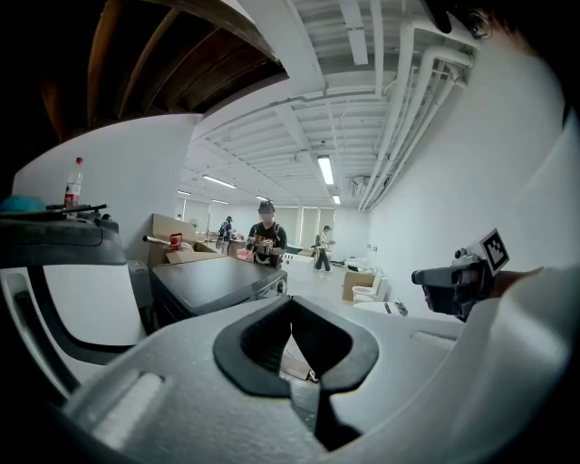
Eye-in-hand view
By my estimate, the surface at x=275, y=106 is 1.16 metres from the camera.
By my estimate, the surface at x=291, y=258 is 3.89 metres from the camera.
By my estimate, the surface at x=393, y=232 is 2.37 metres from the camera.
By my estimate, the surface at x=352, y=225 is 4.84 metres from the camera.
By my estimate, the surface at x=283, y=154 is 2.36 metres from the camera.
